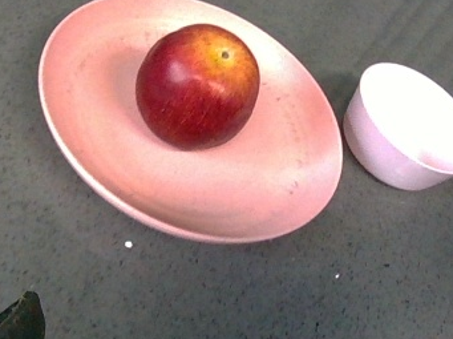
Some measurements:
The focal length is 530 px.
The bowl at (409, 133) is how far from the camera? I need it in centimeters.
48.0
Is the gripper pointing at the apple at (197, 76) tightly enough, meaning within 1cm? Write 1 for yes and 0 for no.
0
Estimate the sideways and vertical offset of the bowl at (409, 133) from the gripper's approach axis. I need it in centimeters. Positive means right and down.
(17.9, 11.5)
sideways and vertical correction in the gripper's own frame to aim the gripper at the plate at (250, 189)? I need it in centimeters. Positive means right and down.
(2.4, 10.7)
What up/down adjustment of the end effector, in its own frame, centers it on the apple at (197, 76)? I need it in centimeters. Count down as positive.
2.4
